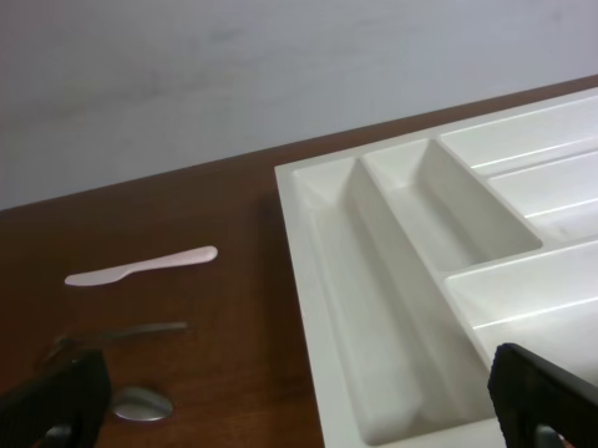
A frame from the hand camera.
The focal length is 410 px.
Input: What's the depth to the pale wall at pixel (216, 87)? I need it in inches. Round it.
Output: 22in
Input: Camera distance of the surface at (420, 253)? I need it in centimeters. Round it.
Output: 29cm
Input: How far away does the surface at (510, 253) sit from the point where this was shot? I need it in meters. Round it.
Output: 0.31m
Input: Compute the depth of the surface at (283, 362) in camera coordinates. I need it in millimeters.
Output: 294mm
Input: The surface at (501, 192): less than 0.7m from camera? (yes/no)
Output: Yes
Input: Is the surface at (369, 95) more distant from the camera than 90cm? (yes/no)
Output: No
